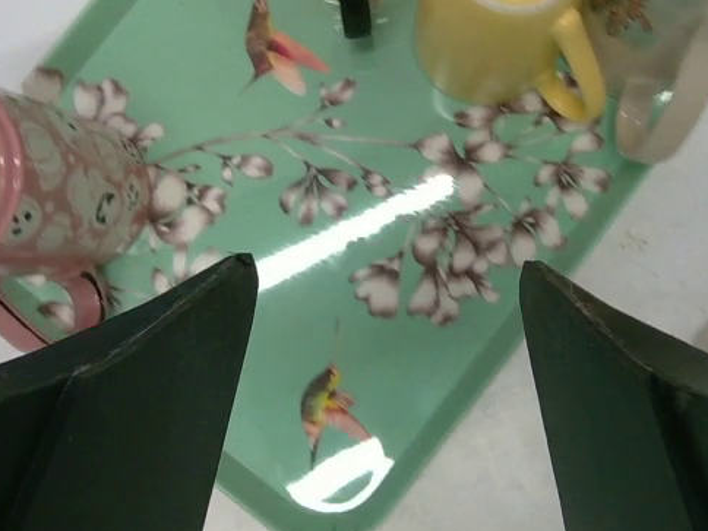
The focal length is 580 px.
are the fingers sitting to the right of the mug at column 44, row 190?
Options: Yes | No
Yes

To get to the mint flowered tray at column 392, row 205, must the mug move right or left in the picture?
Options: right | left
right

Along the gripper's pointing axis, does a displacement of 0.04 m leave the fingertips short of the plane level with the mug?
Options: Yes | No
Yes

